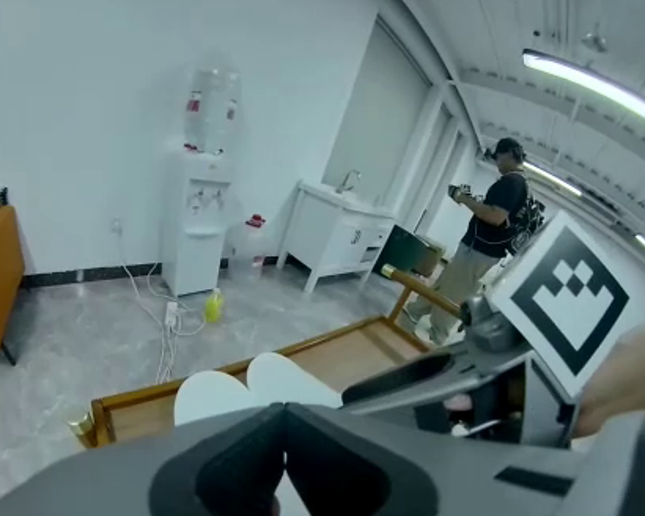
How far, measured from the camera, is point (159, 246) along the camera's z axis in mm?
1336

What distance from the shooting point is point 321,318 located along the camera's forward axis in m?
1.72

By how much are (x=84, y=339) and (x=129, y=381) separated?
363mm

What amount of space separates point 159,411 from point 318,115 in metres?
2.02

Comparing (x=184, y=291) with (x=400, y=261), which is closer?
(x=184, y=291)

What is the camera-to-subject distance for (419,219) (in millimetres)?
4081

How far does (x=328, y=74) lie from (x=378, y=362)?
1.97 meters

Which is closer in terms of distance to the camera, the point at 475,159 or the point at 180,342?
the point at 180,342

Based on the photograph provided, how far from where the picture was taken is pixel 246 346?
118.2 centimetres

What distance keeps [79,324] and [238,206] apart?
4.129 feet

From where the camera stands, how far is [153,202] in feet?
3.92

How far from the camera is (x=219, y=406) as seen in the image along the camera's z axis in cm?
20.3

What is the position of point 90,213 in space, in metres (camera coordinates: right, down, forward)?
(-1.266, -0.299, 0.943)

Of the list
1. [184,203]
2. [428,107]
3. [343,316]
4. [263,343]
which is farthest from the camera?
[428,107]

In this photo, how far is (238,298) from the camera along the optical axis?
1.53 metres

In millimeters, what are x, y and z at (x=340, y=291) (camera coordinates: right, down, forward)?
(173, 314, 2211)

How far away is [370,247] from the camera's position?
7.673 feet

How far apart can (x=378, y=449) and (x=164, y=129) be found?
5.057ft

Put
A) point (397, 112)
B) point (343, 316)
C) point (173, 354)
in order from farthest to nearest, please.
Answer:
point (397, 112) → point (343, 316) → point (173, 354)

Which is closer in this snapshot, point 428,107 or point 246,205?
point 246,205

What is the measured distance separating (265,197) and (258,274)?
605 millimetres

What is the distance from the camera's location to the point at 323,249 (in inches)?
72.74

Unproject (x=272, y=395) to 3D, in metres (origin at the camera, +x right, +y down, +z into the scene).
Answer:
(-0.059, 0.175, 0.265)
